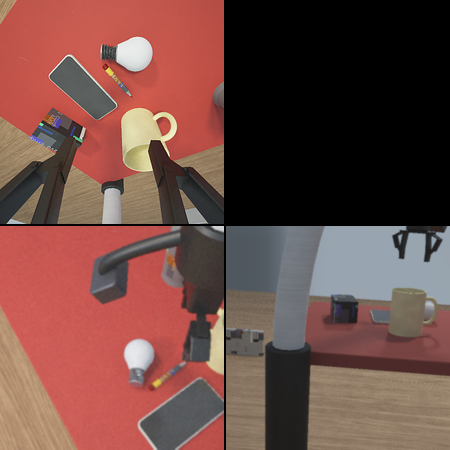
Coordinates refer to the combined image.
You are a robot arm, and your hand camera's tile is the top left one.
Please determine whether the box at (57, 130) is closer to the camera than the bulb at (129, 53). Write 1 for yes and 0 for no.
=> 0
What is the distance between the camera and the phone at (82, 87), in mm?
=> It's about 261 millimeters away.
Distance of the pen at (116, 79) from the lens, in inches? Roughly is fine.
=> 10 inches from the camera.
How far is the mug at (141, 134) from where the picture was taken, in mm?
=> 226 millimeters or so.
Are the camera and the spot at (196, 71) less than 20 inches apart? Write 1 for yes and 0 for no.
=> 1
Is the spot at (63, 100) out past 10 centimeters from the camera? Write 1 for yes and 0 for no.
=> 1
